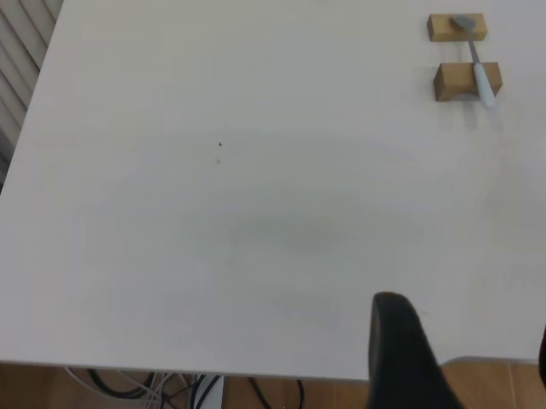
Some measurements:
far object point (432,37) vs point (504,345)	Point (432,37).
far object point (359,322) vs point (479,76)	Point (479,76).
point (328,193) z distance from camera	518 mm.
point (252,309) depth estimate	470 mm.
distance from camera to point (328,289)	476 mm.
